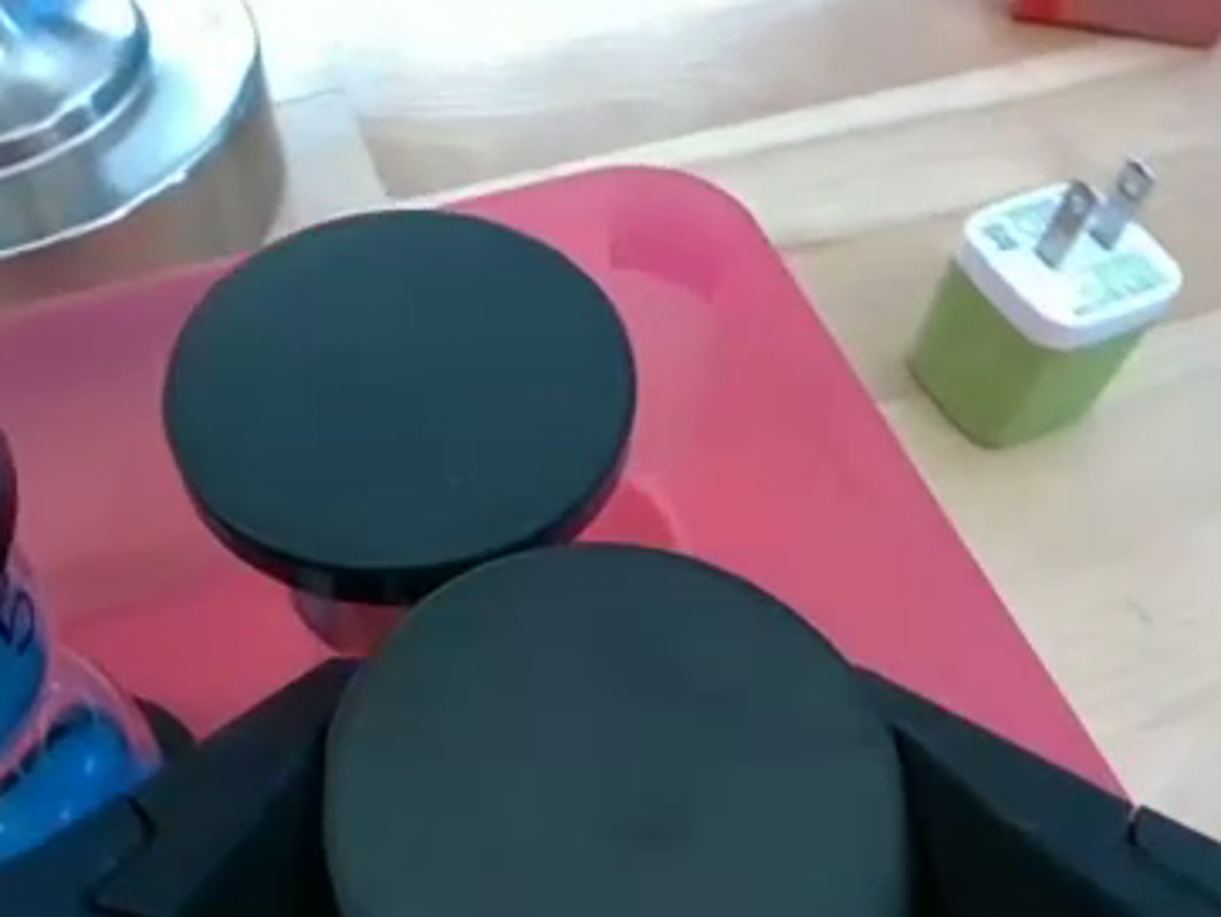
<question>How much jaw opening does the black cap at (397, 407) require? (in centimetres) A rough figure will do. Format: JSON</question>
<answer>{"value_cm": 4}</answer>
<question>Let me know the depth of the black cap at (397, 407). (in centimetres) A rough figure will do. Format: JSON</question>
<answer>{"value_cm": 10}</answer>
